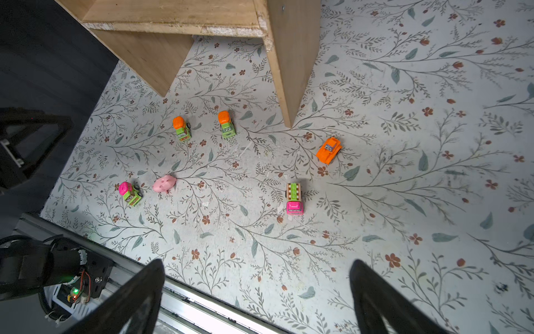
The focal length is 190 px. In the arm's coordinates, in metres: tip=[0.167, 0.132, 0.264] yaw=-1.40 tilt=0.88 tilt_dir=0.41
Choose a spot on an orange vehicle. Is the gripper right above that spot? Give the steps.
Orange vehicle: pixel (331, 147)
Where the gripper would land: (297, 250)
Gap right in the picture ~ 0.075 m
Gap up in the picture ~ 0.157 m
Picture right, in the arm's axes = (cos(yaw), sin(yaw)) = (cos(-1.40), sin(-1.40)) = (0.170, -0.985)
Picture up, in the arm's axes = (-sin(yaw), cos(yaw)) = (0.985, 0.170)
Move = gap right * picture right + gap up * picture up = 0.075 * (0.170, -0.985) + 0.157 * (0.985, 0.170) = (0.167, -0.047) m
Target = tip + move = (0.167, 0.132) + (0.167, -0.047) = (0.334, 0.085) m
Length of the move = sqrt(0.167**2 + (-0.047)**2) = 0.173 m
Lined up (within 0.02 m)? 0.173 >= 0.02, so no
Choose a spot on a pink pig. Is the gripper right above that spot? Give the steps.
Pink pig: pixel (164, 183)
Where the gripper would land: (297, 250)
Gap right in the picture ~ -0.278 m
Gap up in the picture ~ 0.128 m
Picture right, in the arm's axes = (cos(yaw), sin(yaw)) = (cos(-1.40), sin(-1.40)) = (0.170, -0.985)
Picture up, in the arm's axes = (-sin(yaw), cos(yaw)) = (0.985, 0.170)
Move = gap right * picture right + gap up * picture up = -0.278 * (0.170, -0.985) + 0.128 * (0.985, 0.170) = (0.079, 0.296) m
Target = tip + move = (0.167, 0.132) + (0.079, 0.296) = (0.246, 0.428) m
Length of the move = sqrt(0.079**2 + 0.296**2) = 0.306 m
Lined up (within 0.02 m)? 0.306 >= 0.02, so no
